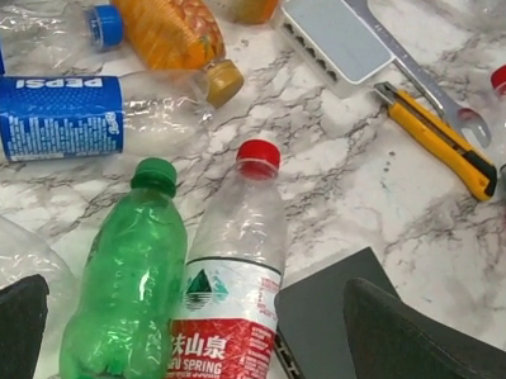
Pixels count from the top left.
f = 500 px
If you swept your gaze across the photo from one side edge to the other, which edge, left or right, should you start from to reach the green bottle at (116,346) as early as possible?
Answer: left
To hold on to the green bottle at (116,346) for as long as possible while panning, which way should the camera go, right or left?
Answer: left
